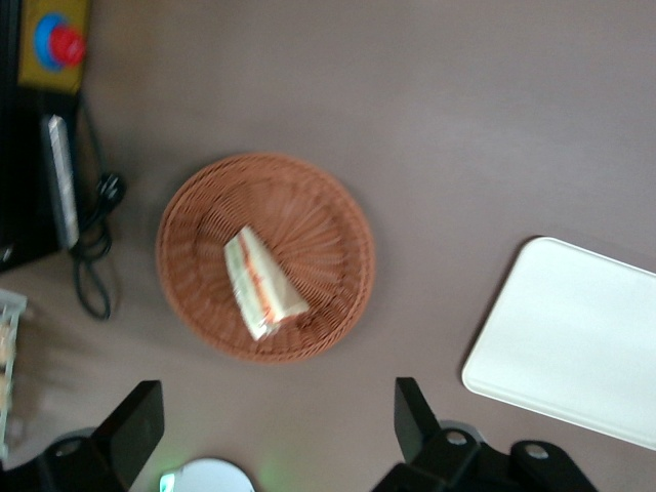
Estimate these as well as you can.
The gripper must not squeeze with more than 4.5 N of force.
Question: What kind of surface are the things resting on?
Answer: A plain greyish-beige surface

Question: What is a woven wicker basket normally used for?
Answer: Holding or serving food and other items

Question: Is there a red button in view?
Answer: Yes, there is a red button at the top left.

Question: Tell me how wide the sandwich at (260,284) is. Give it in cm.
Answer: It's about 7.0cm across.

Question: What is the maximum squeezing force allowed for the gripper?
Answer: 4.5 N

